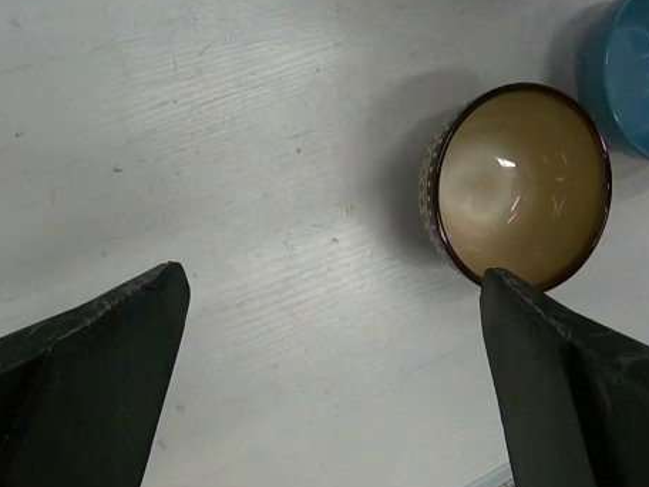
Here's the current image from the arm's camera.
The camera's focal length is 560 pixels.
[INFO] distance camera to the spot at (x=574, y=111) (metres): 0.291
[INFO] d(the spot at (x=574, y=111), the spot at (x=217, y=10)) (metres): 0.198
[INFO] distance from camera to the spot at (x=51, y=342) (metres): 0.095
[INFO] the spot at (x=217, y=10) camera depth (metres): 0.289
